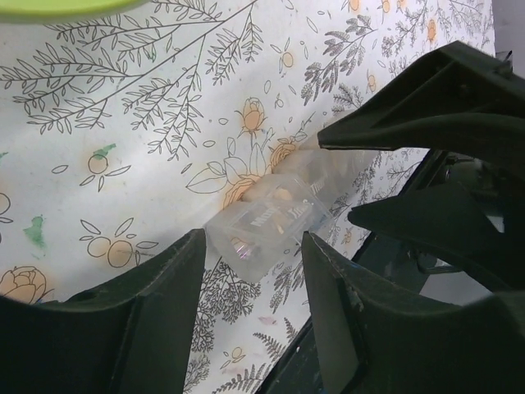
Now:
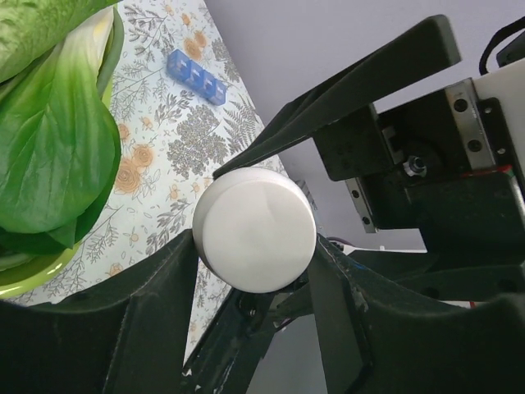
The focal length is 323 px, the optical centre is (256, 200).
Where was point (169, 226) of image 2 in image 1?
[340, 59]
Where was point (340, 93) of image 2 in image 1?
moved
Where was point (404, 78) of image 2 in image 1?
moved
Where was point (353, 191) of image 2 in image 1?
moved
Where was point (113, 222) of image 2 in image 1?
[257, 14]
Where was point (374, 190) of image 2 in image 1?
moved
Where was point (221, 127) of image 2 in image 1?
out of view
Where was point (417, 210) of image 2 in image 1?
moved
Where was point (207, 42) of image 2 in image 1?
out of view
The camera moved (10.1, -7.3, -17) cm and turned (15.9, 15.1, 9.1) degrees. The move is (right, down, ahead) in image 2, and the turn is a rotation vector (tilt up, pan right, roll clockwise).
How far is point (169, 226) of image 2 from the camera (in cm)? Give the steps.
In image 1: (340, 59)
Lens distortion: small
Corrected for the turn = (340, 59) rotated by (-15.9, -15.1, -9.1) degrees = (236, 155)
Shift in y = 155 - 226 = -71 px
Pixels from centre = 155 - 200 = -45 px
Depth = (focal length × move down - pixels from centre × move ahead) / shift = (323 × (-7.3) - (-45) × (-17)) / (-71) = (-2357.9 - 765) / (-71) = -3122.9 / (-71) = 44.0 cm
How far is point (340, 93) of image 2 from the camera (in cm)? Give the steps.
In image 1: it moved, so can't triangulate
Depth by eye ≈ 15.0 cm
